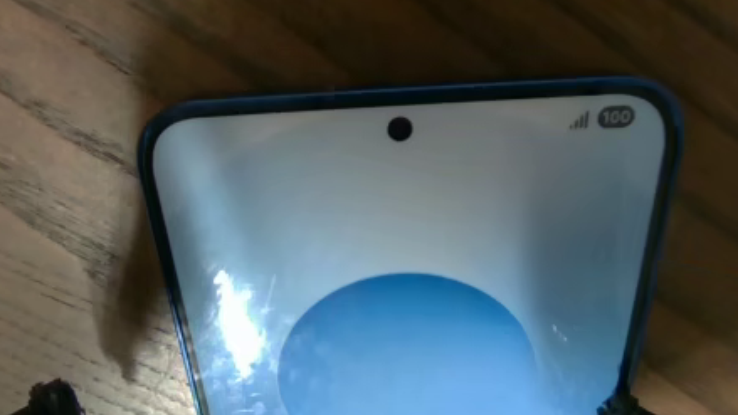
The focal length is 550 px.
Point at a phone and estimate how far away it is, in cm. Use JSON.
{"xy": [407, 231], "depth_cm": 8.8}
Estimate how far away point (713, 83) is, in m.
0.077
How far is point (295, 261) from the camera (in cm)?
9.1
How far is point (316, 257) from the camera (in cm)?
9.1
